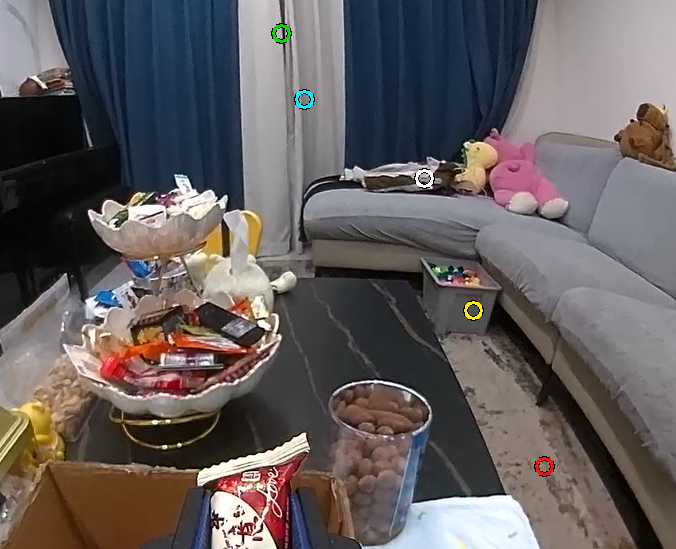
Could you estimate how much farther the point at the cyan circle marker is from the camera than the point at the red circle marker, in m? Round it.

The depth of the point at the cyan circle marker exceeds that of the point at the red circle marker by 1.4m.

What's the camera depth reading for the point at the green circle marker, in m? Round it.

From the viewpoint of this photo, the point at the green circle marker is 2.3m away.

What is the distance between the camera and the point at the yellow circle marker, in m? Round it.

The point at the yellow circle marker appears at a camera distance of 1.7m.

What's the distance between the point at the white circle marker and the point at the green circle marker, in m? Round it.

The distance separating the point at the white circle marker and the point at the green circle marker is roughly 1.1m.

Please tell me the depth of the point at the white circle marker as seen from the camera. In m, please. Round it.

Seen from the camera, the point at the white circle marker lies at a depth of 2.2m.

